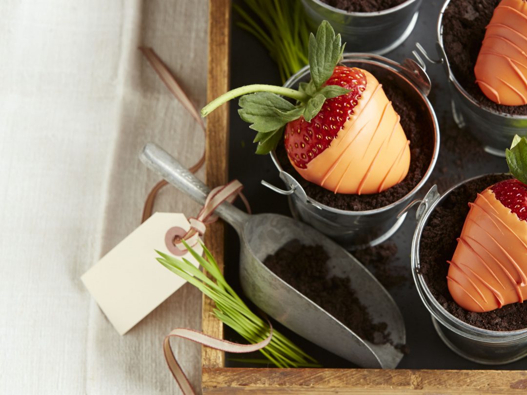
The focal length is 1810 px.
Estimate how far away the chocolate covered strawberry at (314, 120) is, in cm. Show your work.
Edge pixels: (310, 33), (408, 172)
Real size ≈ 6.8 cm
Size in the image = √((408 − 310)² + (172 − 33)²) = 170 px
Distance from the camera = focal length × real size ÷ size in the image = 1810 × 6.8 ÷ 170 = 72.4 cm
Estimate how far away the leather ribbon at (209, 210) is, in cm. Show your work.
Edge pixels: (170, 241), (244, 195)
Real size ≈ 3.6 cm
Size in the image = √((244 − 170)² + (241 − 195)²) = 87 px
Distance from the camera = focal length × real size ÷ size in the image = 1810 × 3.6 ÷ 87 = 74.9 cm
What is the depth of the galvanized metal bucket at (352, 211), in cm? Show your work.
Edge pixels: (418, 62), (298, 220)
Real size ≈ 8.3 cm
Size in the image = √((418 − 298)² + (220 − 62)²) = 198 px
Distance from the camera = focal length × real size ÷ size in the image = 1810 × 8.3 ÷ 198 = 75.9 cm
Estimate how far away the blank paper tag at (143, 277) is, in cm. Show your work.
Edge pixels: (95, 302), (189, 224)
Real size ≈ 5.3 cm
Size in the image = √((189 − 95)² + (302 − 224)²) = 122 px
Distance from the camera = focal length × real size ÷ size in the image = 1810 × 5.3 ÷ 122 = 78.6 cm
